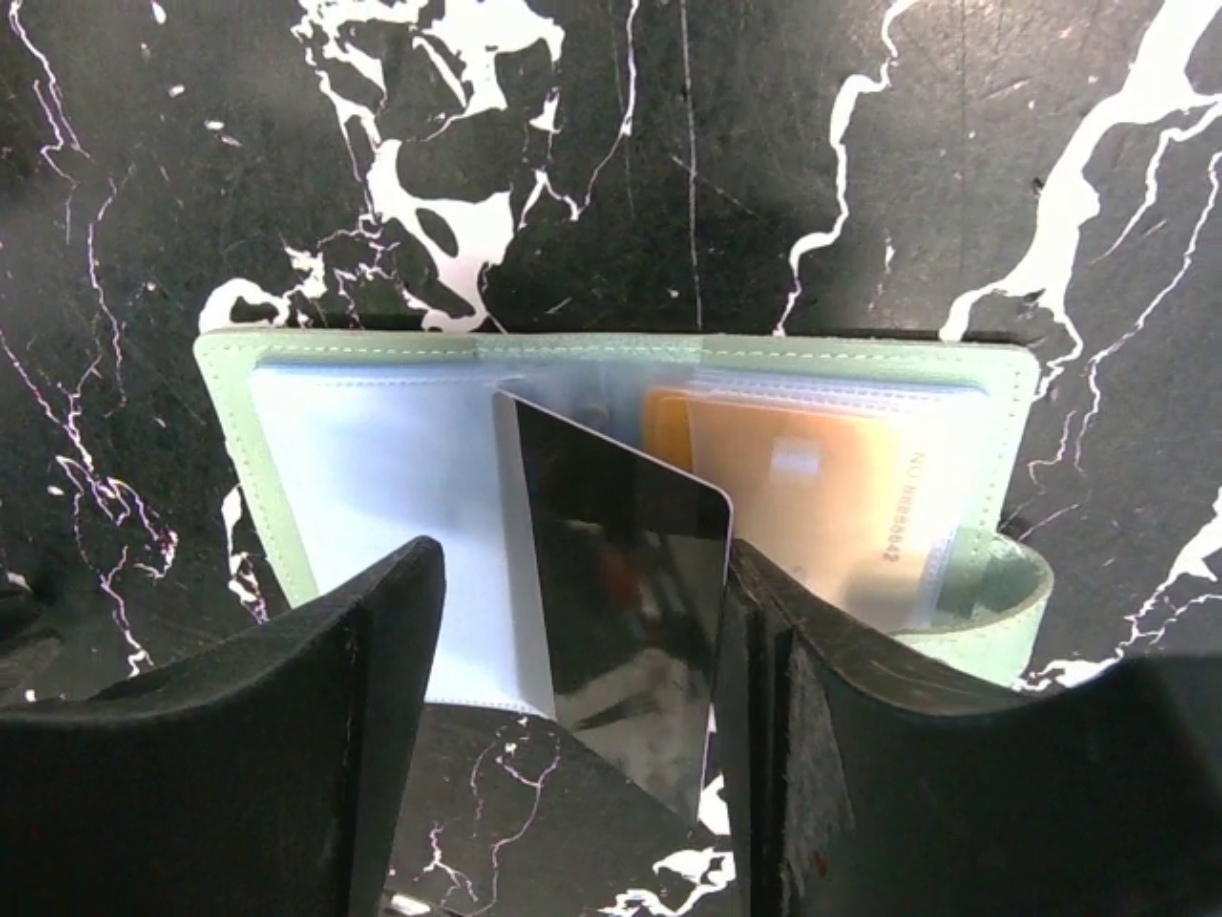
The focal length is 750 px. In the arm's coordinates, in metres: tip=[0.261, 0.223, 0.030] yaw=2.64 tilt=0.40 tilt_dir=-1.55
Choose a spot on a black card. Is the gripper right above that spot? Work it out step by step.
Black card: at (631, 533)
Where the gripper would land: (572, 547)
Offset right in the image ≈ 0.012 m
Offset up in the image ≈ 0.008 m
Image right, in the arm's axes = (cos(yaw), sin(yaw)) = (cos(2.64), sin(2.64)) = (-0.877, 0.481)
Image up, in the arm's axes = (-sin(yaw), cos(yaw)) = (-0.481, -0.877)
Move = offset right × image right + offset up × image up = 0.012 × (-0.877, 0.481) + 0.008 × (-0.481, -0.877) = (-0.014, -0.001) m
Target = tip + move = (0.261, 0.223) + (-0.014, -0.001) = (0.247, 0.222) m
Distance to move = √((-0.014)² + (-0.001)²) = 0.014 m
Lined up (within 0.02 m)? 0.014 < 0.02, so yes
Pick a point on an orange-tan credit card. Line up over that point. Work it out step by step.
Orange-tan credit card: at (825, 486)
Where the gripper would land: (572, 547)
Offset right in the image ≈ 0.046 m
Offset up in the image ≈ 0.017 m
Image right, in the arm's axes = (cos(yaw), sin(yaw)) = (cos(2.64), sin(2.64)) = (-0.877, 0.481)
Image up, in the arm's axes = (-sin(yaw), cos(yaw)) = (-0.481, -0.877)
Move = offset right × image right + offset up × image up = 0.046 × (-0.877, 0.481) + 0.017 × (-0.481, -0.877) = (-0.049, 0.007) m
Target = tip + move = (0.261, 0.223) + (-0.049, 0.007) = (0.212, 0.230) m
Distance to move = √((-0.049)² + 0.007²) = 0.049 m
Lined up already (within 0.02 m)? 0.049 ≥ 0.02, so no
